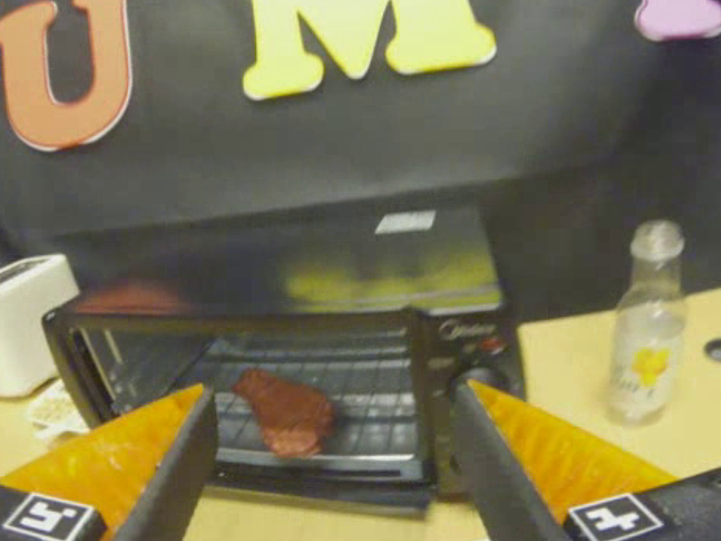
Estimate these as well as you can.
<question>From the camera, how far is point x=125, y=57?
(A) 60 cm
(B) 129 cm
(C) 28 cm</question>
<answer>(A)</answer>
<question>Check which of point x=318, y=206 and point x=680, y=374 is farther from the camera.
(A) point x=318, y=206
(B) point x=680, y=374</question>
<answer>(A)</answer>
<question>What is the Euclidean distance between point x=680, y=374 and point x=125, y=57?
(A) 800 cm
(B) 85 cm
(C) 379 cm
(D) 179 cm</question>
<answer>(B)</answer>
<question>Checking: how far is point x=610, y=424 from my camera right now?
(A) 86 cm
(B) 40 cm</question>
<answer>(B)</answer>
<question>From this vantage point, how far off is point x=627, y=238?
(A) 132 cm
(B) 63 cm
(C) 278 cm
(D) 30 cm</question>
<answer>(B)</answer>
